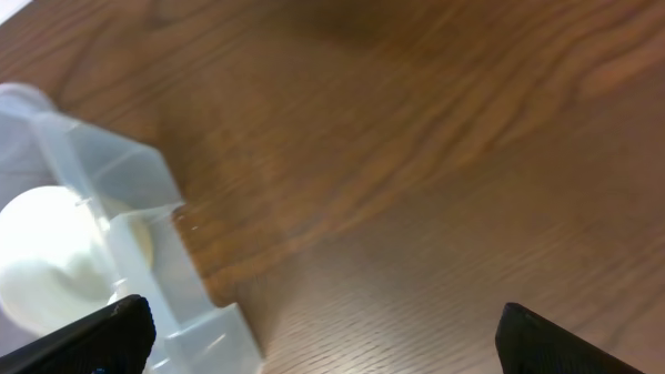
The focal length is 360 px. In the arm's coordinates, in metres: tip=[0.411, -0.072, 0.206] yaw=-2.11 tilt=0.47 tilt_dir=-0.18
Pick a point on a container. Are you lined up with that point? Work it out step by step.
Container: pixel (8, 112)
Spot straight below the gripper: (364, 241)
Offset right in the image ≈ -0.209 m
Offset up in the image ≈ 0.087 m
Image right, in the arm's axes = (cos(yaw), sin(yaw)) = (cos(-2.11), sin(-2.11)) = (-0.513, -0.858)
Image up, in the arm's axes = (-sin(yaw), cos(yaw)) = (0.858, -0.513)
Move = offset right * image right + offset up * image up = -0.209 * (-0.513, -0.858) + 0.087 * (0.858, -0.513) = (0.182, 0.135) m
Target = tip + move = (0.411, -0.072) + (0.182, 0.135) = (0.593, 0.063) m
Distance to move = sqrt(0.182^2 + 0.135^2) = 0.227 m
Lined up (within 0.02 m)? 0.227 >= 0.02, so no
